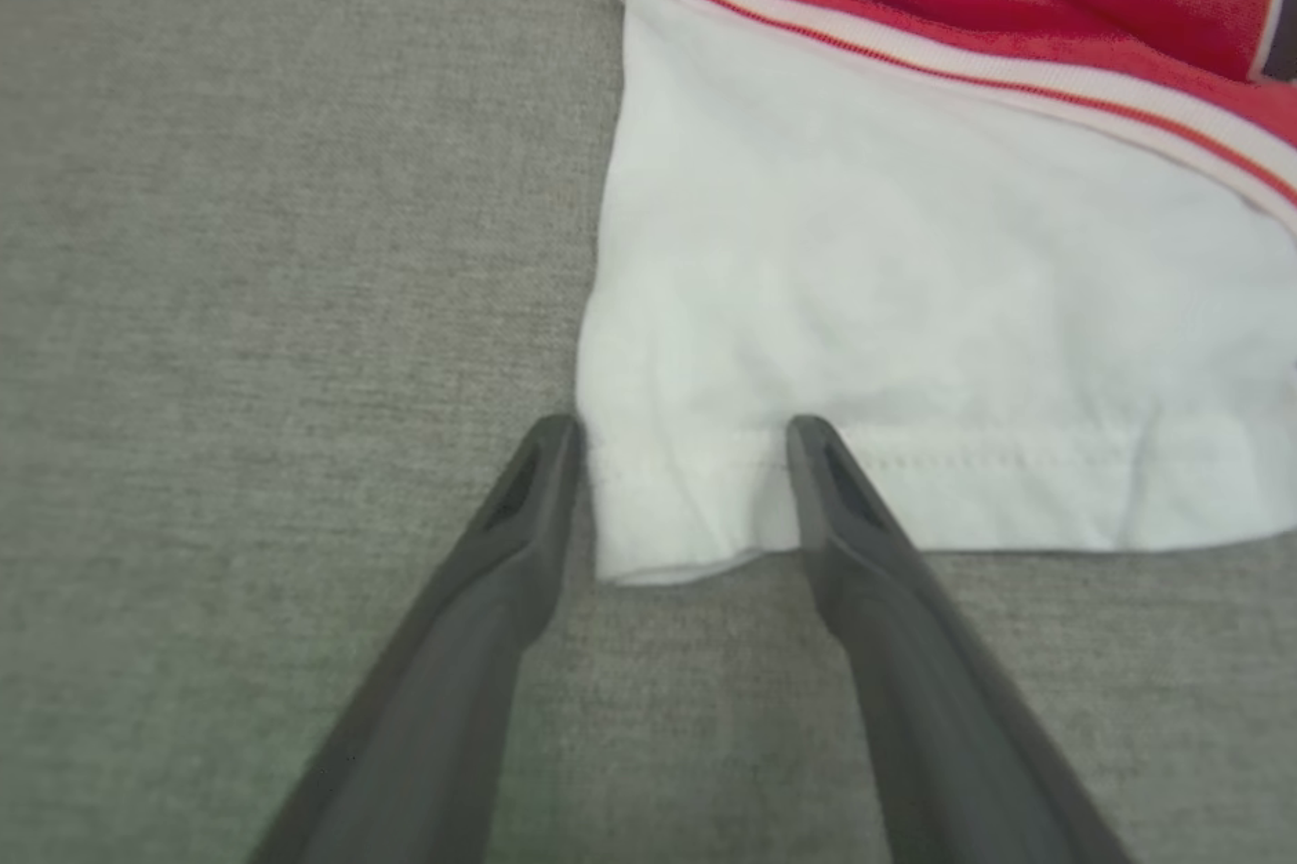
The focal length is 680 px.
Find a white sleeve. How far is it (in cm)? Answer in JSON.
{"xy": [908, 262], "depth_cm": 11.7}
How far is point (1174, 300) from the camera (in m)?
0.111
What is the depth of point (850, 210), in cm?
12.2
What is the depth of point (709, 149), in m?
0.130
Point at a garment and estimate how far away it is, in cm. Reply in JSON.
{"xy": [1031, 149], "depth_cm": 12.7}
